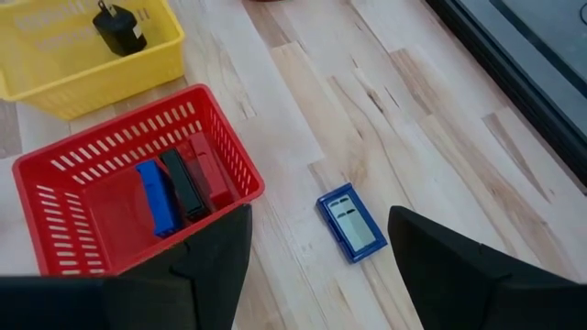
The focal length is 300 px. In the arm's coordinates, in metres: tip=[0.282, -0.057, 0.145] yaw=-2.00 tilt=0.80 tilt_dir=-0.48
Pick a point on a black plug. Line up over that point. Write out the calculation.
Black plug: at (116, 27)
Going straight down, the gripper lands at: (295, 268)
Error right in the picture ≈ -0.182 m
Error up in the picture ≈ 0.220 m
Picture right, in the arm's axes = (cos(yaw), sin(yaw)) = (cos(-2.00), sin(-2.00)) = (-0.416, -0.909)
Picture up, in the arm's axes = (-sin(yaw), cos(yaw)) = (0.909, -0.416)
Move = error right · picture right + error up · picture up = -0.182 · (-0.416, -0.909) + 0.220 · (0.909, -0.416) = (0.276, 0.074) m
Target = tip + move = (0.282, -0.057) + (0.276, 0.074) = (0.558, 0.017) m
Distance to move = √(0.276² + 0.074²) = 0.286 m
Already lined up (within 0.02 m)? 0.286 ≥ 0.02, so no
